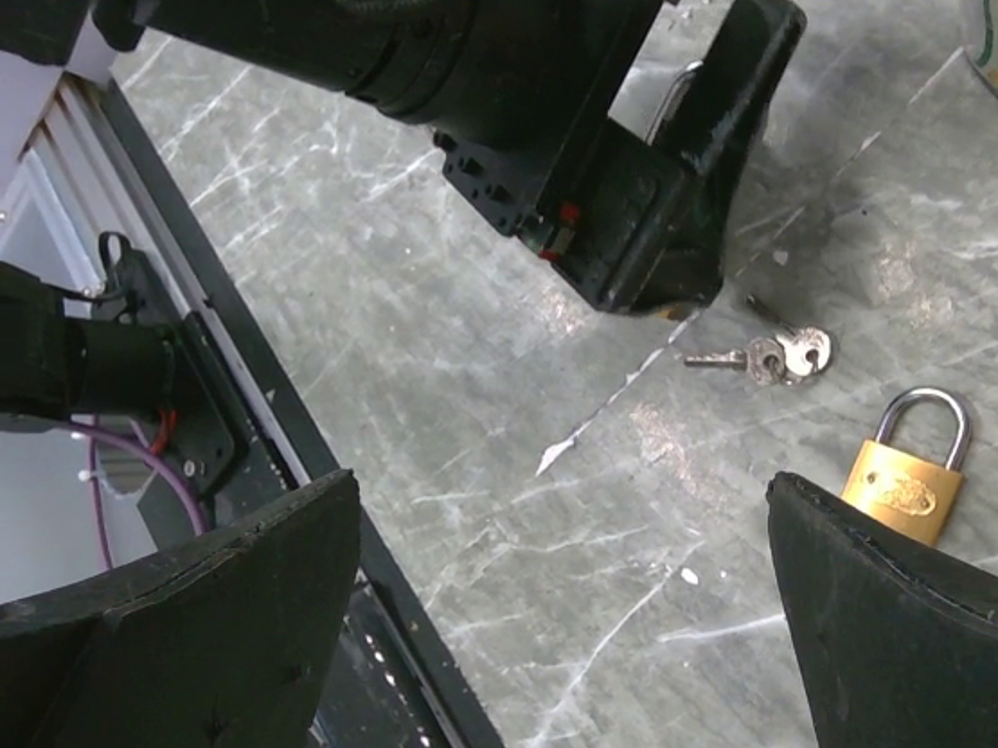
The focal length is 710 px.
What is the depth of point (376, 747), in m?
0.385
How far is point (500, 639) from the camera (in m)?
0.354
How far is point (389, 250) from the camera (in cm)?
40.4
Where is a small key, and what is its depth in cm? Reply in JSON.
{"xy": [765, 360], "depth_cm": 29.7}
